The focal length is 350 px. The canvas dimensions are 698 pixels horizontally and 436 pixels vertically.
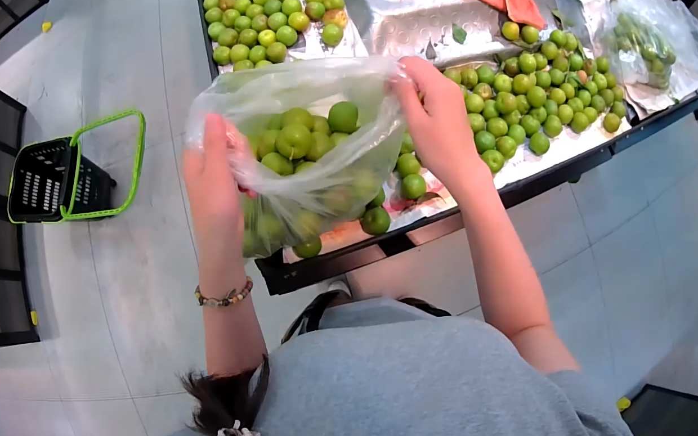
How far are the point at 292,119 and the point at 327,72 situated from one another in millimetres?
97

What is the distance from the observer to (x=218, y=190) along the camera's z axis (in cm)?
26.2

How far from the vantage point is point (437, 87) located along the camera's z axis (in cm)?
27.5

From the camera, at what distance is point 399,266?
1.504 metres

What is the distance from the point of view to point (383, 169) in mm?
395

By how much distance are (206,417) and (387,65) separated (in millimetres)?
312

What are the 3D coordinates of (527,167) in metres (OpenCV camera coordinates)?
(0.307, -0.081, 0.534)

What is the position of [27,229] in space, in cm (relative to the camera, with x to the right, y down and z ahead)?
(-198.9, 12.9, 146.8)

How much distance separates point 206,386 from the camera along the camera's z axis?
20.2cm

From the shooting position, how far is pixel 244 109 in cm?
31.1

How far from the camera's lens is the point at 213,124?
0.258m

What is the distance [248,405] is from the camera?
0.209 metres

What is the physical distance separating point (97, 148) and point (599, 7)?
7.862 feet

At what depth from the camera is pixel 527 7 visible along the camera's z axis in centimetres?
52.8

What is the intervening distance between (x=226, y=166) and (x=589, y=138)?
2.150ft

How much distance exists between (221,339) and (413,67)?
31.1cm

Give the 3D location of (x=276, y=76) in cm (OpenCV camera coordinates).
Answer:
(-6.7, -13.1, 30.0)

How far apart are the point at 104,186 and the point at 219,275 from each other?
5.175 ft
